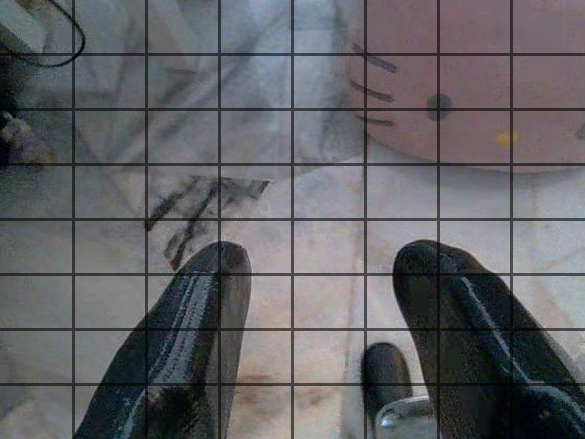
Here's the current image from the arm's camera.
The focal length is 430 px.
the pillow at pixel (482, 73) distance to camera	50cm.
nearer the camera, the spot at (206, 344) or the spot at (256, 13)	The spot at (206, 344).
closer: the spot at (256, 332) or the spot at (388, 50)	The spot at (388, 50).
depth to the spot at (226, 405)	7cm.
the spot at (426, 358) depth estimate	9cm.
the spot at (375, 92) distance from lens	59cm.
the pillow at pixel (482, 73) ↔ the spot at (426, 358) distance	50cm.
